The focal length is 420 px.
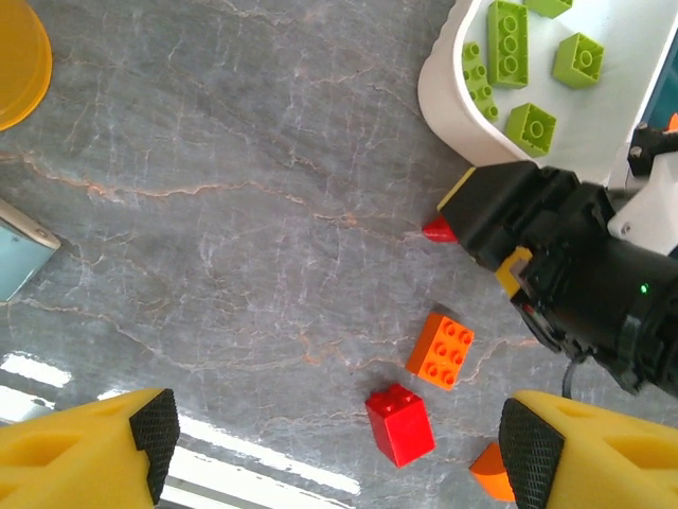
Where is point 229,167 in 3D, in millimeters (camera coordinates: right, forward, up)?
(-67, 267, 57)

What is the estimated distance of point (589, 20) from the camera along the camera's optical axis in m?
0.369

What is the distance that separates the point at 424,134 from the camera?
318 mm

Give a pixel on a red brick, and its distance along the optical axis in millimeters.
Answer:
[400,423], 280 millimeters

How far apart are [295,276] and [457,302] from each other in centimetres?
13.5

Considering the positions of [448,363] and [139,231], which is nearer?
[139,231]

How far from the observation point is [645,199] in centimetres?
20.7

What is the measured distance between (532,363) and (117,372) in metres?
0.324

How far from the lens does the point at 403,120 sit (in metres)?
0.311

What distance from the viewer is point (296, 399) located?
0.939 feet

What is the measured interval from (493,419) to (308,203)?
23.7cm

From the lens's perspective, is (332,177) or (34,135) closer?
(34,135)

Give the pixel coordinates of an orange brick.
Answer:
[441,349]

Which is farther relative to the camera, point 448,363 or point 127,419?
point 448,363

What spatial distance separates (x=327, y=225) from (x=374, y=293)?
6.1 centimetres

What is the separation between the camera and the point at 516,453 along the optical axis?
0.087 meters

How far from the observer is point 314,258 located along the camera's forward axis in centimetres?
28.9

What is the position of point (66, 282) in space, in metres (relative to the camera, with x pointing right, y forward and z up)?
(-0.153, 0.236, -0.015)

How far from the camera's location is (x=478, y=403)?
341mm

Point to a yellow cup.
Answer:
[16,52]
